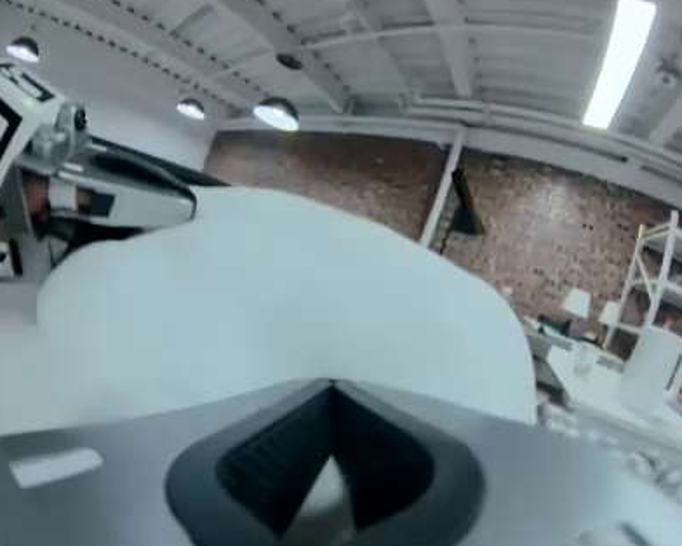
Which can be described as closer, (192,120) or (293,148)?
(293,148)

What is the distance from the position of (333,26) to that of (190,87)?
14.283ft

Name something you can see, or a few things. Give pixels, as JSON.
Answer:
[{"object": "pillow", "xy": [275, 291]}]

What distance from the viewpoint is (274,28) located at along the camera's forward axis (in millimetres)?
2144

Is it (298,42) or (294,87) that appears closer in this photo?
(298,42)

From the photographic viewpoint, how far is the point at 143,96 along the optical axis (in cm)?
391.3

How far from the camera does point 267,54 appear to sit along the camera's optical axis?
2543 mm

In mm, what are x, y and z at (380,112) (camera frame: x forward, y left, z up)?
(3398, -581, 2321)

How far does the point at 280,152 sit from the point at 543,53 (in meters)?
4.096

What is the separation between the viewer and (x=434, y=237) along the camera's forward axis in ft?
9.419

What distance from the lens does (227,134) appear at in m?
5.532

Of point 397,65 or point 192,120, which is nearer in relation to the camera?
point 397,65

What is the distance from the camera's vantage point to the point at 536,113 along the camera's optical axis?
186.6 centimetres

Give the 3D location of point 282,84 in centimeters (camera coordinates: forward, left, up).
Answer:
(375.1, 97.7, 317.7)

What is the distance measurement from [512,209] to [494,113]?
1006mm

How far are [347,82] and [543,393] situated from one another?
403.3 centimetres

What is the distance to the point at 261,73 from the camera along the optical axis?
3.542 meters

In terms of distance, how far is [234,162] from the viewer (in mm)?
5195
